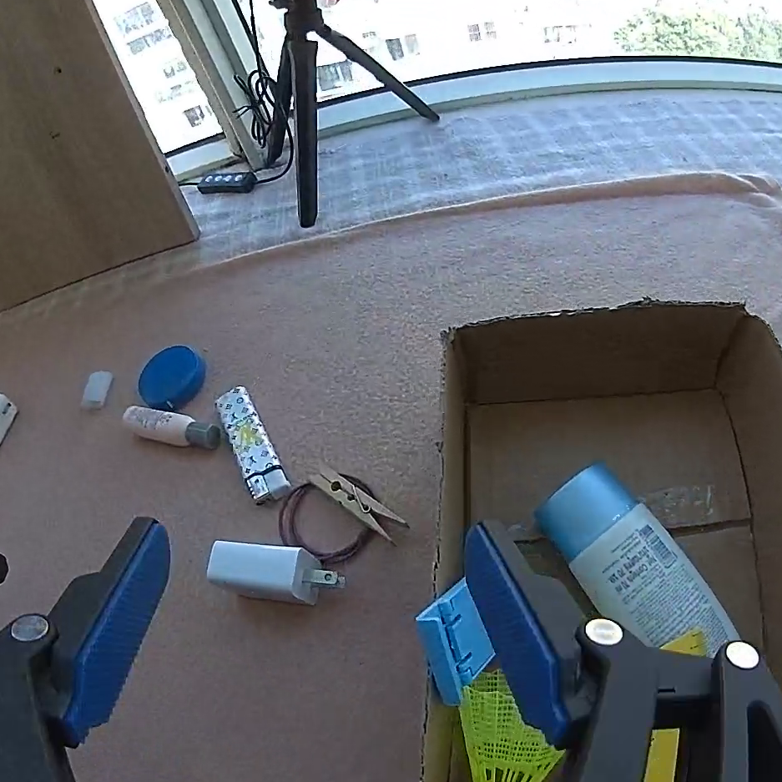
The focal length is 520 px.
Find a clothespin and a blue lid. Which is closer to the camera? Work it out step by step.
Clothespin: at (360, 503), depth: about 25.3 cm
Blue lid: at (175, 375), depth: about 35.2 cm
Comparison: 25.3 < 35.2
Closer to the camera: clothespin
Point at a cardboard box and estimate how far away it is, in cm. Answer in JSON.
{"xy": [685, 397], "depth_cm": 23.1}
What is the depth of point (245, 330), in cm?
37.1
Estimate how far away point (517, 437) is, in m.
0.256
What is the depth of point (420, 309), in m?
0.332
